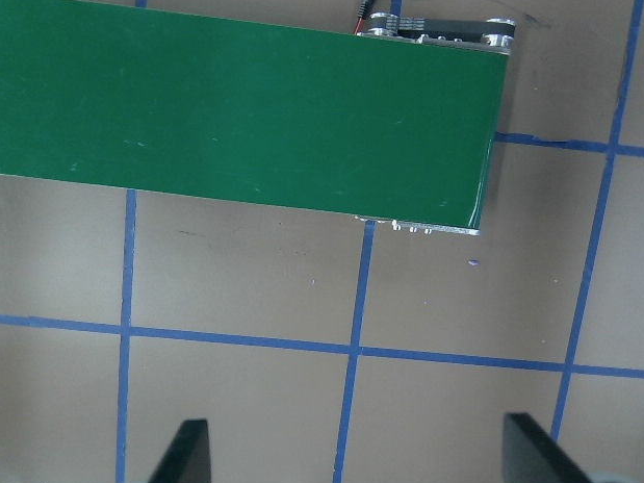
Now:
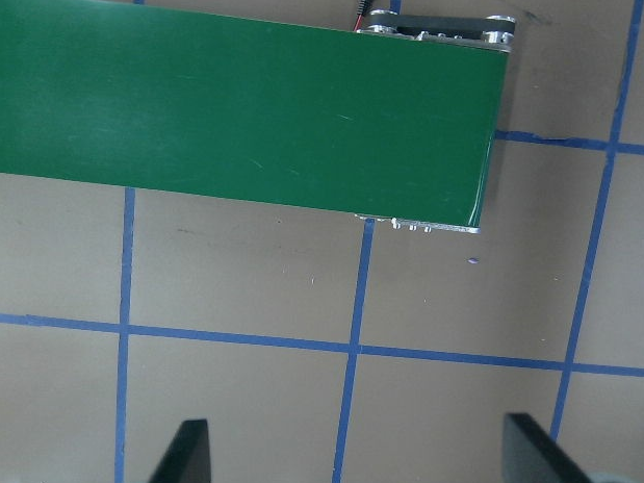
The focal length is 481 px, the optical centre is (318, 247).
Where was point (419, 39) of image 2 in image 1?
[420, 42]
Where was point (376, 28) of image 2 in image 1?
[376, 31]
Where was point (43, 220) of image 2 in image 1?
[44, 221]
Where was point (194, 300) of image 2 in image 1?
[194, 301]
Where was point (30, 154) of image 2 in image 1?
[32, 156]
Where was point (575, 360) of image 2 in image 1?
[576, 362]
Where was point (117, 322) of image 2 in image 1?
[118, 323]
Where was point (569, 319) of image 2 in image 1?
[569, 320]
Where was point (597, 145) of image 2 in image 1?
[597, 147]
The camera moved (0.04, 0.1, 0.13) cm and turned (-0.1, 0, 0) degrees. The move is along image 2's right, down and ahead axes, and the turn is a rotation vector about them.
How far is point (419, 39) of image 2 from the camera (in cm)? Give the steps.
Same point in image 1: (420, 42)
Lens distortion: small
Without the rotation = (420, 42) rotated by (0.1, 0, 0) degrees = (420, 41)
Shift in y = 41 − 39 = 2 px, too small to triangulate
Depth ≈ 41.3 cm
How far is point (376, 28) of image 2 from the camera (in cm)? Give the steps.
Same point in image 1: (376, 31)
Lens distortion: small
Without the rotation = (376, 31) rotated by (0.1, 0, 0) degrees = (376, 30)
Shift in y = 30 − 28 = 2 px, too small to triangulate
Depth ≈ 42.3 cm
